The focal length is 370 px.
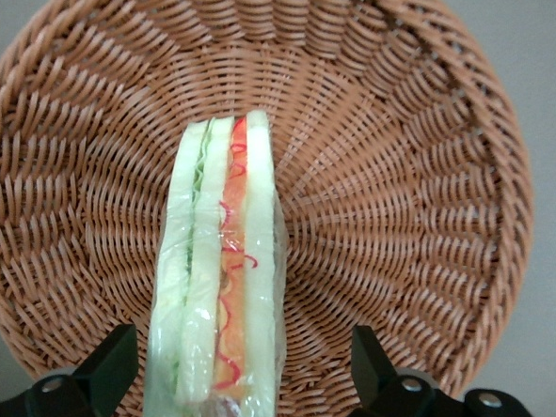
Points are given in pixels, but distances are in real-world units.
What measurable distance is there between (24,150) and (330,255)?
0.605 feet

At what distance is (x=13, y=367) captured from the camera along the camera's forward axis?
0.864ft

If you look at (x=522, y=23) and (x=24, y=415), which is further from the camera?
(x=522, y=23)

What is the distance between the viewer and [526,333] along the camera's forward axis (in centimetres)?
25.4

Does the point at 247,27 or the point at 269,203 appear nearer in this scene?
the point at 269,203

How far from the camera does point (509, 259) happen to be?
18.1 cm

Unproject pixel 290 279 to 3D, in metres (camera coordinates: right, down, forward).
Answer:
(0.008, 0.046, 0.237)

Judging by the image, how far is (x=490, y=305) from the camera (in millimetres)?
187

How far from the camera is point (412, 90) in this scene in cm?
19.4

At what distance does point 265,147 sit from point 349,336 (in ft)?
0.471

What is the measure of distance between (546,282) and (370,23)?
208mm

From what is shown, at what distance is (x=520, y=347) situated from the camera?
10.09 inches

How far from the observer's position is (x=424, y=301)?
0.727 feet

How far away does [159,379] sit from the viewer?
0.130 metres

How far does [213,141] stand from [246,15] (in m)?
0.076

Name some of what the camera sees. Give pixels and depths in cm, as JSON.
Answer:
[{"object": "basket", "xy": [404, 172], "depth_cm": 22.1}]

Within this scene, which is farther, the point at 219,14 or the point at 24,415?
the point at 219,14

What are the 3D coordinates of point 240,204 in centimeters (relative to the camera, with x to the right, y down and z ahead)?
(-1.6, -0.2, 15.3)
